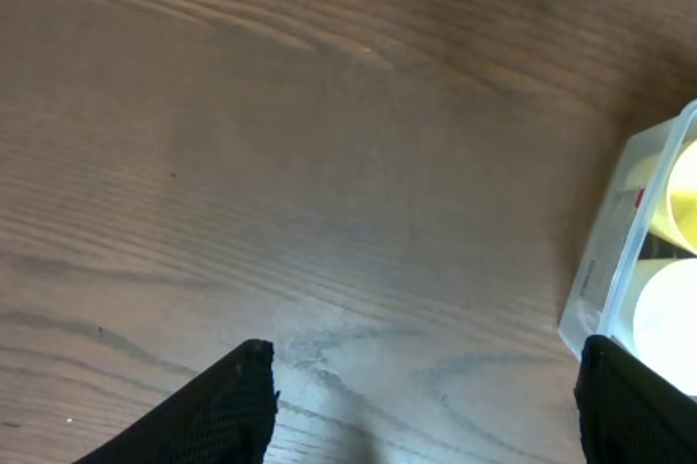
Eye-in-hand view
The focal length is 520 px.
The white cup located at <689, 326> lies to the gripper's right.
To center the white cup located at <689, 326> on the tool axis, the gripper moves 15.8cm to the right and 13.3cm down.
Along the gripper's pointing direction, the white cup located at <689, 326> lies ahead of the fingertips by 15.9cm.
